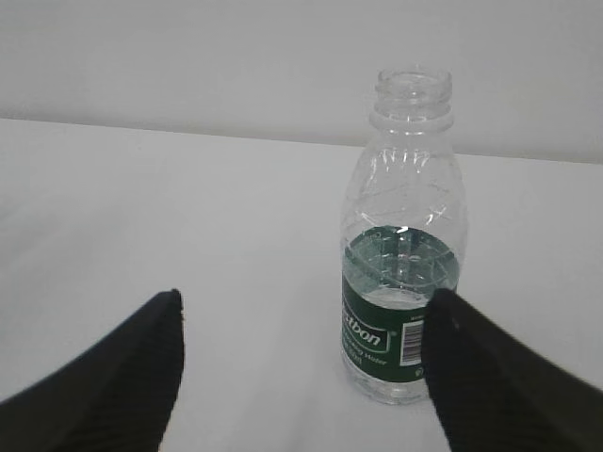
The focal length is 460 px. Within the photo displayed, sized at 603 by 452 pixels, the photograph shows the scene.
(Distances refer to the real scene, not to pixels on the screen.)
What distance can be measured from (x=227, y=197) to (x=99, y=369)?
35.8 centimetres

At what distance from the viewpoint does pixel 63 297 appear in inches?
13.34

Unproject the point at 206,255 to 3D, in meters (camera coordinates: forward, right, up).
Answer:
(0.368, -0.077, -0.037)

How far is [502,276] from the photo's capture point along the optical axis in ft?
1.07

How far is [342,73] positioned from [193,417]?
347 mm

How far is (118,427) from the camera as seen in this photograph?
8.2 cm

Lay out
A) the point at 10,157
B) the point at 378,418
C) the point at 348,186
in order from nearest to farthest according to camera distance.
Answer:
the point at 378,418, the point at 348,186, the point at 10,157

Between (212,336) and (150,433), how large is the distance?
8.14 inches

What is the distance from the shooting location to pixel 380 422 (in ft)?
0.80

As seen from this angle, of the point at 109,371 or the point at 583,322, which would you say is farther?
the point at 583,322

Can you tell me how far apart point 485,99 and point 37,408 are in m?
0.45

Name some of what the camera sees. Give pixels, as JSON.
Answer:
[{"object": "water bottle", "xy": [405, 273]}, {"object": "barcode", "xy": [414, 342]}]

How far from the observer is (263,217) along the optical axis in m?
0.41

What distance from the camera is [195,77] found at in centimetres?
51.9

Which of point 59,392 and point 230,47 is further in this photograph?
point 230,47

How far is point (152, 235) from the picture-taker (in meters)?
0.39

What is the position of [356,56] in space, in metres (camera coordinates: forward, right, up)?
(0.455, 0.052, 0.150)

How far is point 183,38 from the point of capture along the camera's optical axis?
492 mm
